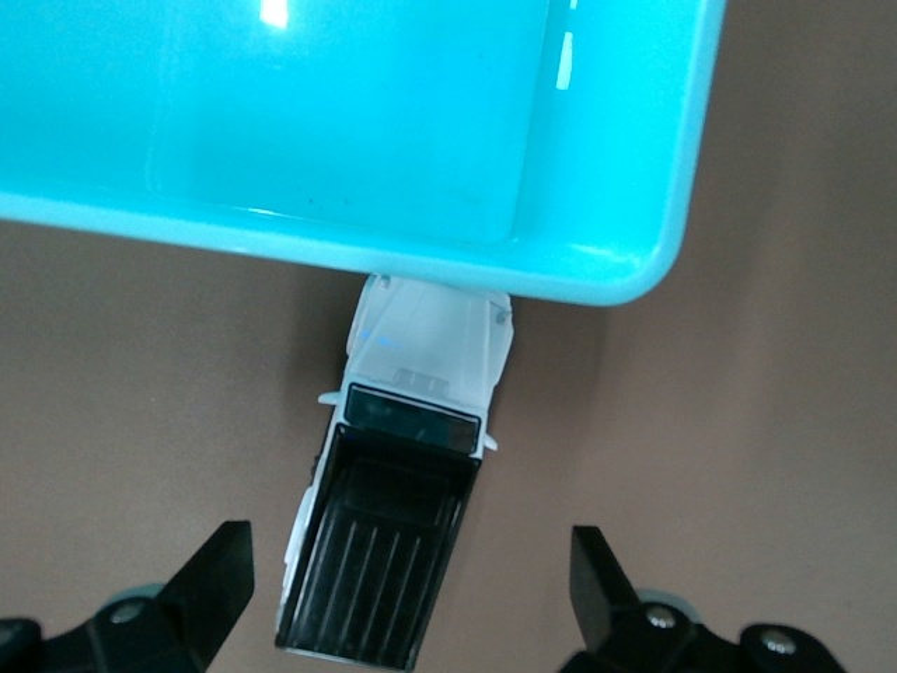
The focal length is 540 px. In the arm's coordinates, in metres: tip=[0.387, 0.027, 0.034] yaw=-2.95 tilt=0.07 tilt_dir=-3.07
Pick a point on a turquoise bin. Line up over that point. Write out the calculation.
Turquoise bin: pixel (499, 143)
Where the gripper would land: (416, 536)
Gap right in the image ≈ 0.031 m
Gap up in the image ≈ 0.123 m
Image right, in the arm's axes = (cos(yaw), sin(yaw)) = (cos(-2.95), sin(-2.95)) = (-0.982, -0.190)
Image up, in the arm's axes = (-sin(yaw), cos(yaw)) = (0.190, -0.982)
Move = gap right · image right + gap up · image up = 0.031 · (-0.982, -0.190) + 0.123 · (0.190, -0.982) = (-0.007, -0.127) m
Target = tip + move = (0.387, 0.027) + (-0.007, -0.127) = (0.380, -0.100) m
Length of the move = √((-0.007)² + (-0.127)²) = 0.127 m
Already lined up (within 0.02 m)? 0.127 ≥ 0.02, so no
